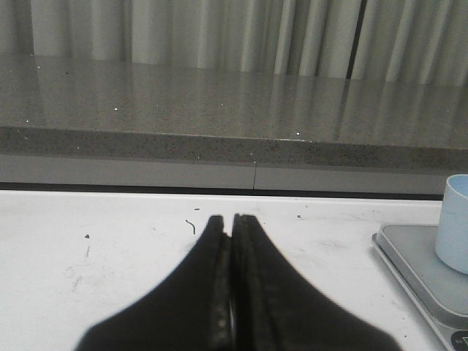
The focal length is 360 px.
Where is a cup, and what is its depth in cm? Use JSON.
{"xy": [452, 230], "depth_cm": 35.7}
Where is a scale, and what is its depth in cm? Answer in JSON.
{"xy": [436, 287], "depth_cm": 34.3}
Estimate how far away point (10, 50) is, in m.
1.04
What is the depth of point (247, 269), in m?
0.09
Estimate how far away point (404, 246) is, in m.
0.40
